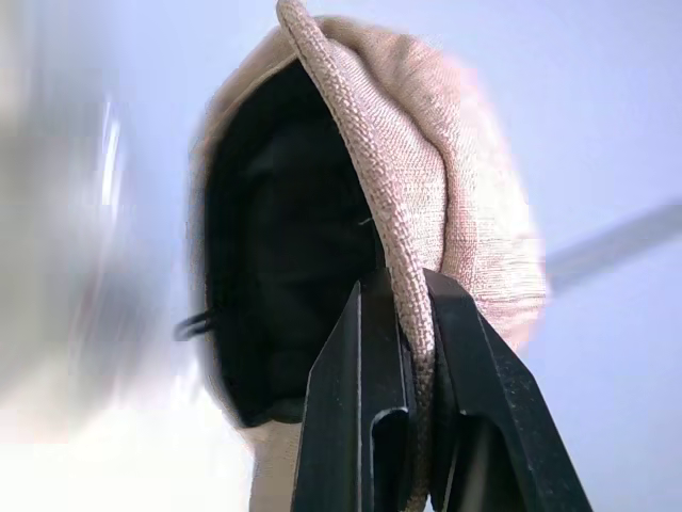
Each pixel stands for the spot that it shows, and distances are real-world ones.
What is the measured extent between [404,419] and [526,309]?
7.6cm

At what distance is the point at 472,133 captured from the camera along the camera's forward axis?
114mm

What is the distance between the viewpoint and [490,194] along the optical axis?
11.3cm

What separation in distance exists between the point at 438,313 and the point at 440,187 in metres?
0.050

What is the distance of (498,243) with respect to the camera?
113mm

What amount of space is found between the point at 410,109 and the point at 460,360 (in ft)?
0.249

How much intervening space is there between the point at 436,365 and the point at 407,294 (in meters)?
0.013

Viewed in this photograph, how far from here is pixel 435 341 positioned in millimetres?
70

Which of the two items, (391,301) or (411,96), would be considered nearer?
(391,301)

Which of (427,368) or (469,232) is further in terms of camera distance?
(469,232)

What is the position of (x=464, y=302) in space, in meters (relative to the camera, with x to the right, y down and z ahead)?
(0.023, 0.008, 0.075)

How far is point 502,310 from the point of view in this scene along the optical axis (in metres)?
0.116

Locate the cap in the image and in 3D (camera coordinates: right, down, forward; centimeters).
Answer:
(448,192), at (3.1, -1.7, 11.4)

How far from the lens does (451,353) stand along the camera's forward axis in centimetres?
6.6

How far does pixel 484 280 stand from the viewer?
0.113 m

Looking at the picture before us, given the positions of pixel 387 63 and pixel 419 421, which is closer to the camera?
pixel 419 421

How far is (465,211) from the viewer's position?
112 mm

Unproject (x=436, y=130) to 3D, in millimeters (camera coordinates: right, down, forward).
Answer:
(27, -33, 111)
